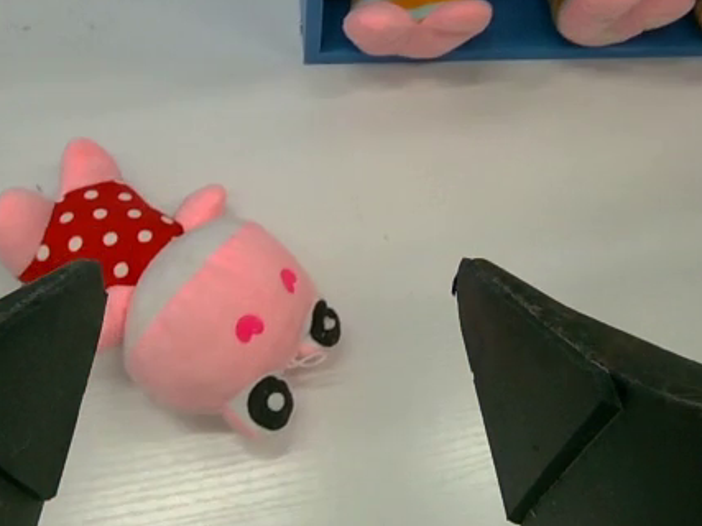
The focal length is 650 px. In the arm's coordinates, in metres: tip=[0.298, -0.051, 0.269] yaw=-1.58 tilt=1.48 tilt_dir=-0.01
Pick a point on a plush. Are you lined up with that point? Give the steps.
Plush: at (214, 311)
Where the gripper would land, going straight down: (289, 476)
Error right in the image ≈ -0.038 m
Error up in the image ≈ 0.063 m
Image right, in the arm's axes = (cos(yaw), sin(yaw)) = (cos(-1.58), sin(-1.58)) = (-0.009, -1.000)
Image up, in the arm's axes = (-sin(yaw), cos(yaw)) = (1.000, -0.009)
Move = error right · image right + error up · image up = -0.038 · (-0.009, -1.000) + 0.063 · (1.000, -0.009) = (0.063, 0.037) m
New position = tip + move = (0.298, -0.051) + (0.063, 0.037) = (0.361, -0.014) m
Length of the move = √(0.063² + 0.037²) = 0.073 m
Lined up (within 0.02 m)? 0.073 ≥ 0.02, so no
